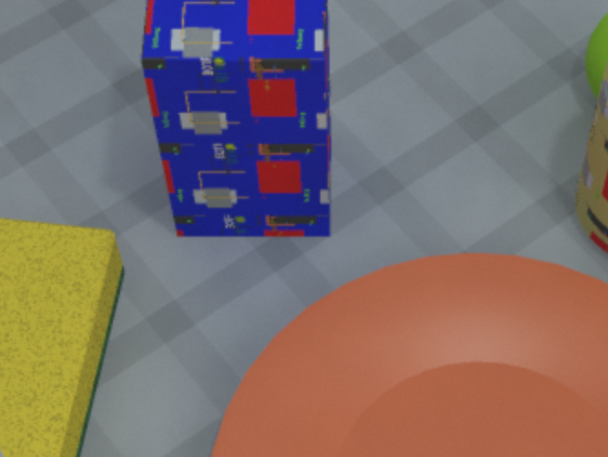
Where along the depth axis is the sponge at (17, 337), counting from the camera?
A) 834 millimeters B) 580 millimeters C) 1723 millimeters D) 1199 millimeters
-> B
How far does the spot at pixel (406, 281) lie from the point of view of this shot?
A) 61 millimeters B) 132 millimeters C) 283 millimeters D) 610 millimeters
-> D
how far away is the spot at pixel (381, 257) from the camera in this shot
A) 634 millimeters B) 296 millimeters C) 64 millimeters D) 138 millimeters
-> A
